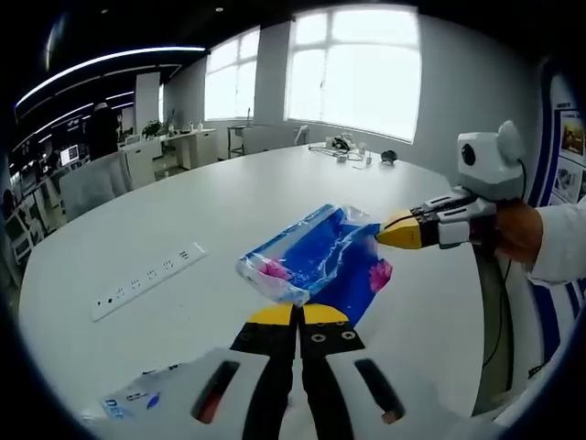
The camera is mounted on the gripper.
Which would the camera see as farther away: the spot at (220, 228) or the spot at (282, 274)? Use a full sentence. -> Between the spot at (220, 228) and the spot at (282, 274), the object deeper in the scene is the spot at (220, 228).
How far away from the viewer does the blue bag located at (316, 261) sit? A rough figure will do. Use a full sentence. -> In camera coordinates, the blue bag located at (316, 261) has a depth of 16 centimetres.
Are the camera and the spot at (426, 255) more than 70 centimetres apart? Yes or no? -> No.
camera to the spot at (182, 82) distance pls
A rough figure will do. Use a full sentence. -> The distance from the camera to the spot at (182, 82) comes out to 366 centimetres.
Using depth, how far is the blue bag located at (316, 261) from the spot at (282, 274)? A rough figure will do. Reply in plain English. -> Straight-line distance, the blue bag located at (316, 261) to the spot at (282, 274): 3 centimetres.
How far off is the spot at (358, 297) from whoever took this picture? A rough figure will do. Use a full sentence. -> The distance from the camera to the spot at (358, 297) is 15 centimetres.
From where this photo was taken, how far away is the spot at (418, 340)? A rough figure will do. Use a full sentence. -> The spot at (418, 340) has a depth from the camera of 21 centimetres.
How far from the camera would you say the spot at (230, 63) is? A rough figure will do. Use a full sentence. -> Relative to the camera, the spot at (230, 63) sits at a depth of 267 centimetres.
